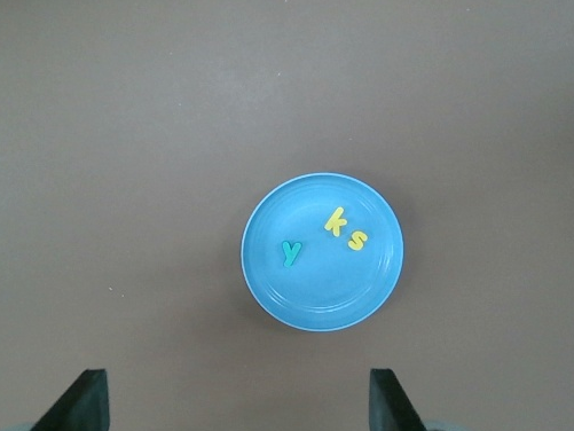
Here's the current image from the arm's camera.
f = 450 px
fingertip approach distance the round shallow blue plate at (319,277):
15.4 inches
end effector lateral offset to the round shallow blue plate at (319,277):
right 2.9 inches
